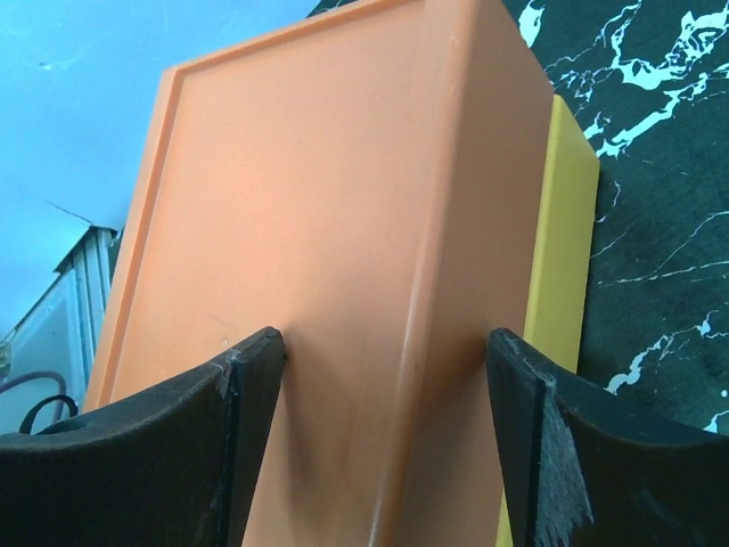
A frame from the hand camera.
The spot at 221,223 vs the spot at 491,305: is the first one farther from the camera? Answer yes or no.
Yes
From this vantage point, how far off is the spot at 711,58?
8.7 inches
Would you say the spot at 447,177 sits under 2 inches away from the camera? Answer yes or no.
No
